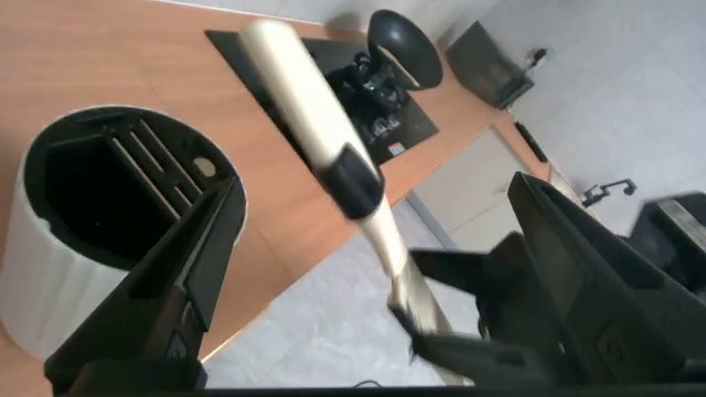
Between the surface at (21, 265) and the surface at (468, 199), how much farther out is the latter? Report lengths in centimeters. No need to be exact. 169 cm
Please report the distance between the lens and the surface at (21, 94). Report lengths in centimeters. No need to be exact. 41 cm
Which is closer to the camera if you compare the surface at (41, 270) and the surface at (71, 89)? the surface at (41, 270)
